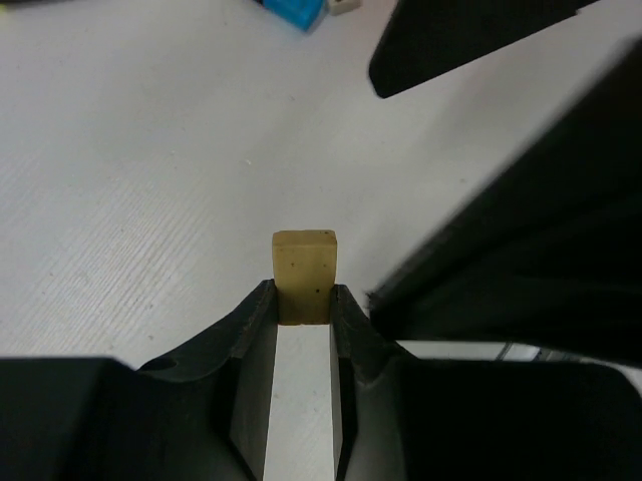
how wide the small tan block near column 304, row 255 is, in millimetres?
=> 20 millimetres.
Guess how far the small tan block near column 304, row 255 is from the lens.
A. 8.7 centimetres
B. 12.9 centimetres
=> B.
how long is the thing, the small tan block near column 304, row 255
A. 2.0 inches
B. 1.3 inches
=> B.
